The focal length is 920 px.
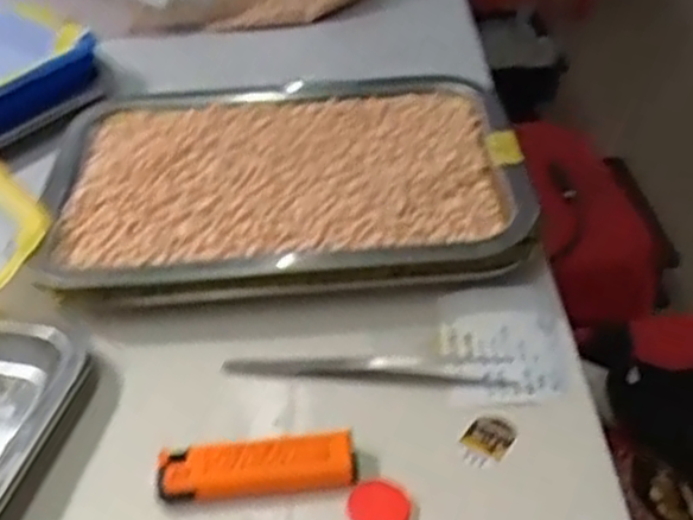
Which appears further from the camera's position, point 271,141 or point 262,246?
point 271,141

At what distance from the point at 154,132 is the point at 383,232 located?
0.17 metres

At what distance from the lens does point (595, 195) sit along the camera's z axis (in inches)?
47.57

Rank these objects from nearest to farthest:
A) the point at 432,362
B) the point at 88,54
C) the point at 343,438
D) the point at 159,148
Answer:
the point at 343,438 < the point at 432,362 < the point at 159,148 < the point at 88,54

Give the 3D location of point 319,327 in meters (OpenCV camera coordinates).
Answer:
(-0.013, 0.033, 0.450)

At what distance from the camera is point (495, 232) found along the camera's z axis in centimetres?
46.1

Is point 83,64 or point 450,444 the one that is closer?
point 450,444

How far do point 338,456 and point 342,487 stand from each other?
0.041 ft

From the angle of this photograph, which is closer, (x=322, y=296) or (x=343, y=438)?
(x=343, y=438)

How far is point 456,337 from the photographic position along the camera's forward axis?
1.450 feet

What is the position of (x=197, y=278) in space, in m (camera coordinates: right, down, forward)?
(-0.071, 0.009, 0.442)

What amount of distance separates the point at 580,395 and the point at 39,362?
25.2 cm

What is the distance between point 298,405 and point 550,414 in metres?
0.11

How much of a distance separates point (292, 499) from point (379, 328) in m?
0.10

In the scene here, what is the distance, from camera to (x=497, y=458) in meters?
0.39

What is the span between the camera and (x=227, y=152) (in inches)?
21.06

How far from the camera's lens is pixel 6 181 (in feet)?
1.60

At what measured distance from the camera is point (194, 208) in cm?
49.7

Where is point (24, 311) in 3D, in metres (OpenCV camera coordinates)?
(-0.154, 0.025, 0.444)

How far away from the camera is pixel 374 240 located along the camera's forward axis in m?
0.46

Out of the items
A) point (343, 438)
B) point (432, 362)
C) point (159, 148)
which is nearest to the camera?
point (343, 438)

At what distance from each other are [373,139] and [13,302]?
0.22 meters

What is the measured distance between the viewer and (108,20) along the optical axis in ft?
2.35
